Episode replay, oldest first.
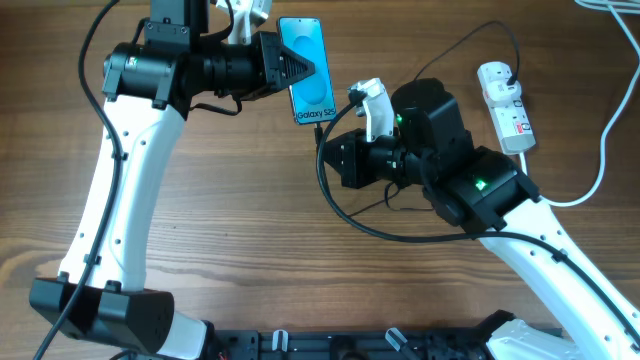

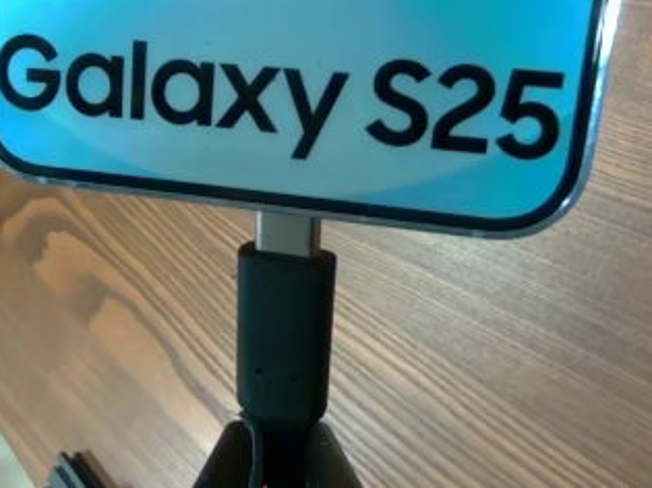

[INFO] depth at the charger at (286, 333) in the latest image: 3.5 inches
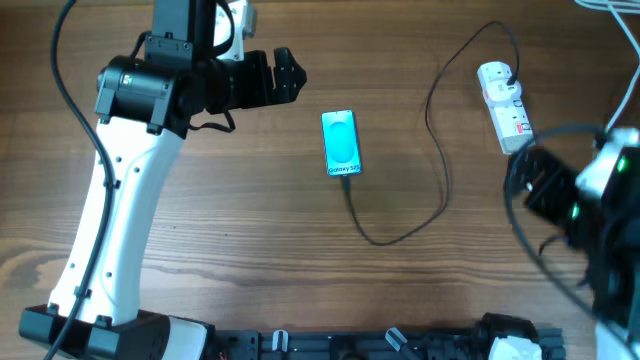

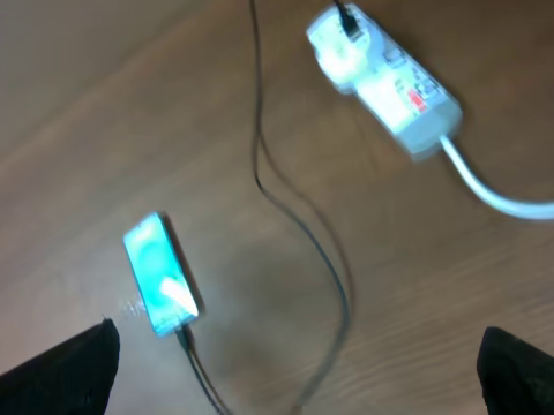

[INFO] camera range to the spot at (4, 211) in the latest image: 26.7 inches
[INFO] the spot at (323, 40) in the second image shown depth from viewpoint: 2.6 inches
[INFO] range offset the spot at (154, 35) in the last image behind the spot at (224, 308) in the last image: 6.7 inches
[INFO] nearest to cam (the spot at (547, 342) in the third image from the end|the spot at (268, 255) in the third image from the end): the spot at (268, 255) in the third image from the end
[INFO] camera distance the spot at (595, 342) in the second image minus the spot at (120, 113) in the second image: 11.0 inches
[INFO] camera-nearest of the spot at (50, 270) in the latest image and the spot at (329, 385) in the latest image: the spot at (329, 385) in the latest image
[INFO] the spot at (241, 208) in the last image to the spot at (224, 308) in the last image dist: 4.7 inches
